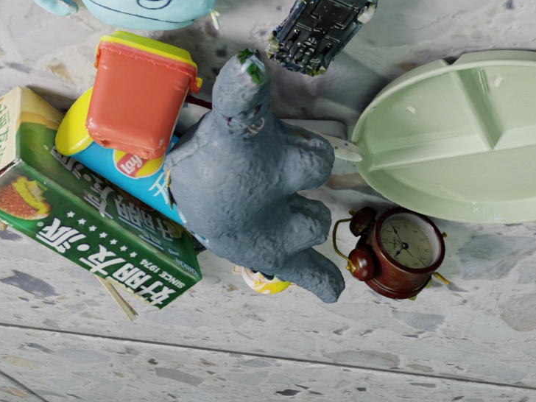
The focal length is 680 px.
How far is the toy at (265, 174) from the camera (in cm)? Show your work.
Edge pixels: (202, 116), (342, 293)
True size ≈ 18.6 cm
Size in the image = √((342 - 202)² + (293 - 116)²) = 226 px
Distance from the camera = focal length × true size / size in the image = 680 × 18.6 / 226 = 56.0 cm
